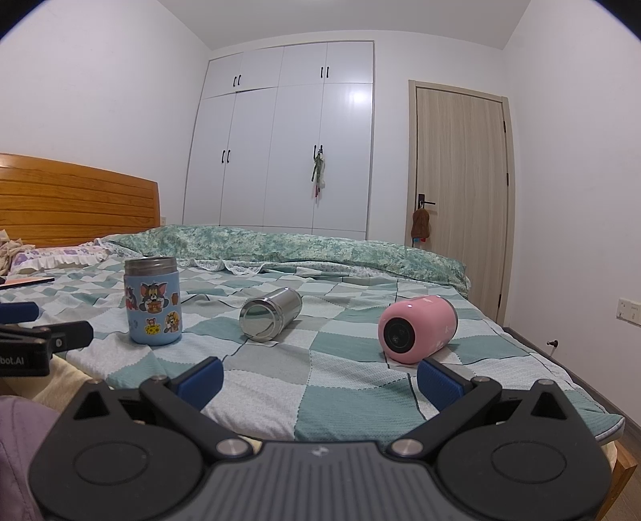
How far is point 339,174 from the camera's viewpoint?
7.387 feet

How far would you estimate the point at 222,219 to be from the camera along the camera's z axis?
8.160 ft

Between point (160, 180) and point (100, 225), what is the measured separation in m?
0.831

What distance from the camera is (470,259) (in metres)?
2.146

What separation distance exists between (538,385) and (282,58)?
308.8cm

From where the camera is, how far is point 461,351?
0.370 metres

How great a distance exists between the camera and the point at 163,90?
1.868m

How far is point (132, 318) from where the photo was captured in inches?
13.17

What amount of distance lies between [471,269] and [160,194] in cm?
265.3

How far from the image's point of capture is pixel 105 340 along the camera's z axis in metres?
0.307

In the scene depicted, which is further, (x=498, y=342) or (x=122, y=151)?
(x=122, y=151)

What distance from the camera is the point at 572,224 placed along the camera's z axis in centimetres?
126.0

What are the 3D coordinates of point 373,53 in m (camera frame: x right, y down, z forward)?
(0.465, -2.126, 2.027)

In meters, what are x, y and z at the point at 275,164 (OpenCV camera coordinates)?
(-0.384, -1.057, 2.333)

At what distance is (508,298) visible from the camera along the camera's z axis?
6.935 ft

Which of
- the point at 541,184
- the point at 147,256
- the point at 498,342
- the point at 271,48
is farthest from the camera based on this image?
the point at 271,48

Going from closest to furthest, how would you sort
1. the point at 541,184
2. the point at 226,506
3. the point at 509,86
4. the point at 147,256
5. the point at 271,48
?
the point at 226,506 → the point at 147,256 → the point at 541,184 → the point at 509,86 → the point at 271,48

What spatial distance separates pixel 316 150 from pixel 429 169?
0.929 metres

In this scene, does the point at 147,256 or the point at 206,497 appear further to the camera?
the point at 147,256

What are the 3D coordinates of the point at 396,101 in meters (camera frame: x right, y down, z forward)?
(0.625, -1.571, 2.073)

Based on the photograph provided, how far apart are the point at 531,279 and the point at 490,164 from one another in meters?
0.983

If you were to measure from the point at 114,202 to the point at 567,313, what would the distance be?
296.8 centimetres

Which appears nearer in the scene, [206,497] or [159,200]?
[206,497]
